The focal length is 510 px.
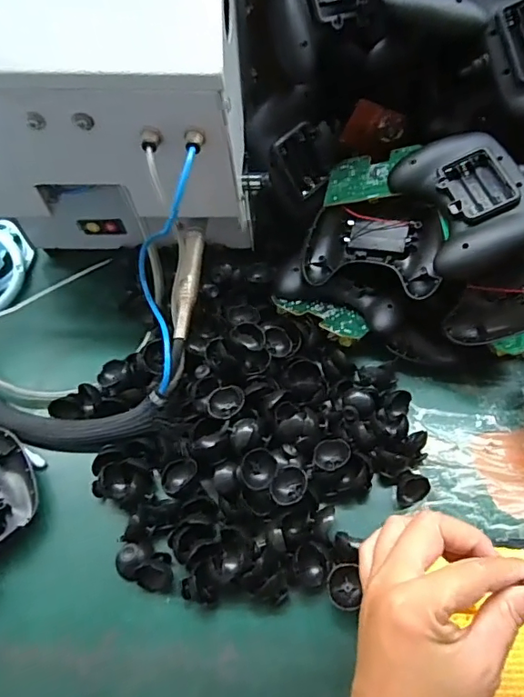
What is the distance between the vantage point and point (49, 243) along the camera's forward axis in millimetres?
523

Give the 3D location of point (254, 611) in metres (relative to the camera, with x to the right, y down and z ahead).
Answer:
(-0.003, 0.175, 0.346)

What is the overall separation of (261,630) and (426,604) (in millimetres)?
155

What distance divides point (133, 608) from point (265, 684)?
0.326ft

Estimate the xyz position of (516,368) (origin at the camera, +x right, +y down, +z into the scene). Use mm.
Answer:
(229, 18, 431)

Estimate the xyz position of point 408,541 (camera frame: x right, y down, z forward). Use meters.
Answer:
(0.077, 0.099, 0.257)

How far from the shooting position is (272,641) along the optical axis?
1.107ft

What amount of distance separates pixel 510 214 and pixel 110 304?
35.4cm

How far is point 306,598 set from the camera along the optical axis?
0.350m

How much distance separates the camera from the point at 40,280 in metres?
0.531

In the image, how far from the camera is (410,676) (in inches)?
8.35

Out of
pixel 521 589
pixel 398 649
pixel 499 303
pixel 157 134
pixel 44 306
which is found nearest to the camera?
pixel 398 649

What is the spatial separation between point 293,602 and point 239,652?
44 millimetres

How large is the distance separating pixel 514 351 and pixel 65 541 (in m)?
0.371

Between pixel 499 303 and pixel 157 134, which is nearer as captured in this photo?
pixel 157 134

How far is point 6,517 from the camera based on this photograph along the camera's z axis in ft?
1.291

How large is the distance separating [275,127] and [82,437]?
0.297 m

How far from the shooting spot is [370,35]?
15.45 inches

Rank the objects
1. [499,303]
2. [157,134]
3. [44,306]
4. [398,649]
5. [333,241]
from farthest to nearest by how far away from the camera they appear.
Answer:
[44,306], [333,241], [499,303], [157,134], [398,649]

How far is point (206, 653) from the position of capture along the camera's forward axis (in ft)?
1.102

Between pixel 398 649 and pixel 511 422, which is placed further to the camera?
pixel 511 422

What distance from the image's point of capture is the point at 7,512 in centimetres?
39.5

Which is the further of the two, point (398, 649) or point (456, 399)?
point (456, 399)
